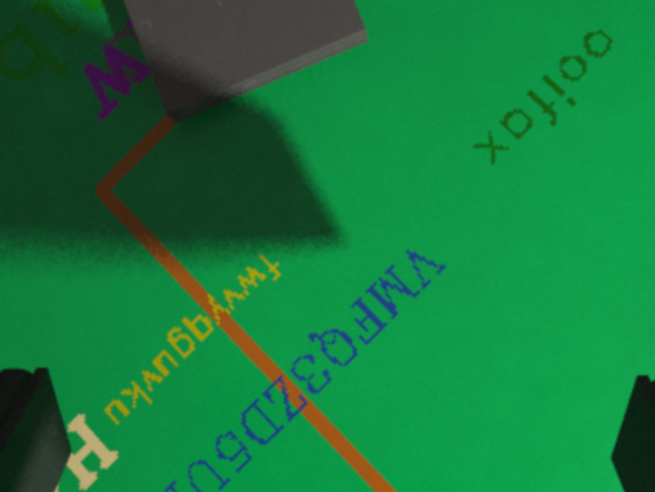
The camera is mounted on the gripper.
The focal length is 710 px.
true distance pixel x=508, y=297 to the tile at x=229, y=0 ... 8.7 centimetres.
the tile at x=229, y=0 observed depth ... 15.6 centimetres.
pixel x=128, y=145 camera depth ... 16.2 centimetres.
